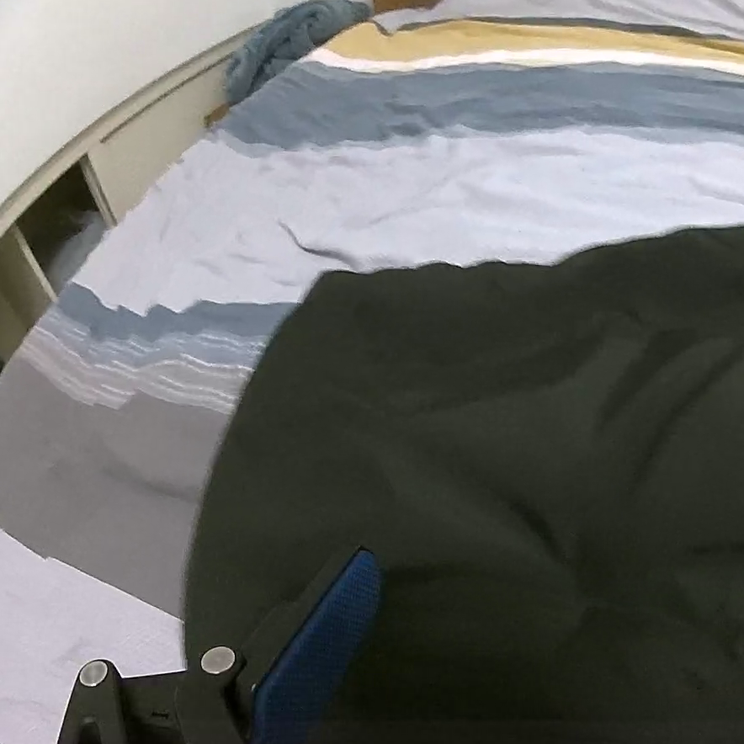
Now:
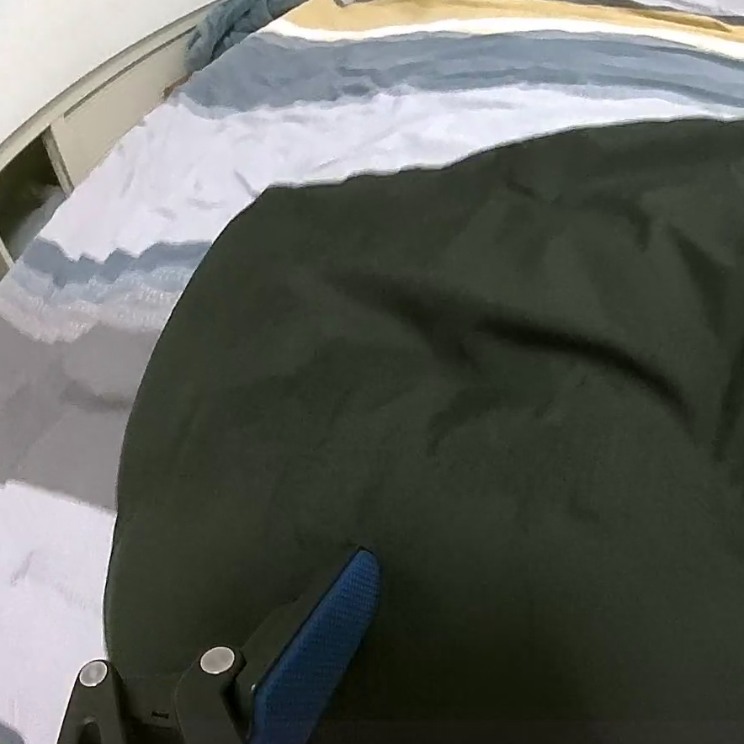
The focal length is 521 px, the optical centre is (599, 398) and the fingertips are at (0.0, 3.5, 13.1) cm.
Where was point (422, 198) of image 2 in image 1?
[509, 303]
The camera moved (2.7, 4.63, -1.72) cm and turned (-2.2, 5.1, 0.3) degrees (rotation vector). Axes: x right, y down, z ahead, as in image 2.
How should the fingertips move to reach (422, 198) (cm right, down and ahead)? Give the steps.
In image 1: (509, 303)
Lens distortion: too large to triangulate
Estimated depth ≈ 18.4 cm
Right of the camera ≈ -6.9 cm
Down from the camera ≈ -7.8 cm
From the fingertips = (right, down, depth) - fingertips = (-6.9, -7.8, 18.4) - (0.0, 3.5, 13.1) = (-6.9, -11.3, 5.3) cm
Between the fingers? no
